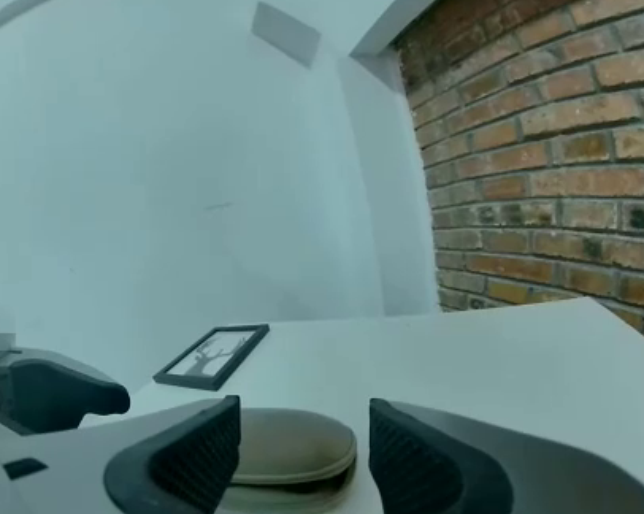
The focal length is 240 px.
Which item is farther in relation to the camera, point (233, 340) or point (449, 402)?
point (233, 340)

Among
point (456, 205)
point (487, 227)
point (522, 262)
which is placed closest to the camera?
point (522, 262)

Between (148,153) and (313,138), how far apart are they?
1.570ft

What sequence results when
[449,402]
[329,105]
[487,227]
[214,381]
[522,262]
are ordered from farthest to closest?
[329,105]
[487,227]
[522,262]
[214,381]
[449,402]

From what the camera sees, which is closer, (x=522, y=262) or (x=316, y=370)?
(x=316, y=370)

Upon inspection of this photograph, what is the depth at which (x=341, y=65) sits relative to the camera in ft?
1.900

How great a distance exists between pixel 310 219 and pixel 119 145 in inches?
23.37

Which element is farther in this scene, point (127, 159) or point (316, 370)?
point (127, 159)

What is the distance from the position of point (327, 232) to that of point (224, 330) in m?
0.414

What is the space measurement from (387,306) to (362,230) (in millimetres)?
231

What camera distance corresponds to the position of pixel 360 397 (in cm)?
25.8

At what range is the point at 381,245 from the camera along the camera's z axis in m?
0.653

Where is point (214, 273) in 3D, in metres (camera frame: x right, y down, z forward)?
(-0.297, 0.044, 0.625)

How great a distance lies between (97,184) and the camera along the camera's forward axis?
490 millimetres

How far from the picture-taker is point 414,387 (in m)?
0.255

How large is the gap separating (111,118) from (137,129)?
0.094 metres

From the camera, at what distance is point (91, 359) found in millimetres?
491

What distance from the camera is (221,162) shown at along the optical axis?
2.017 ft

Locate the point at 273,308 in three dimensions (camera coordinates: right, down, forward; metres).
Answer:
(-0.144, 0.154, 0.691)

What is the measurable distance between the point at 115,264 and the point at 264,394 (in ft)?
1.862

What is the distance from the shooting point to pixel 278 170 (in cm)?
67.3

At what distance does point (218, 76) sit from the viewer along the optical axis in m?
0.589

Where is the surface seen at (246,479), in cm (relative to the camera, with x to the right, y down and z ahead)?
(-5.4, 16.9, 13.3)
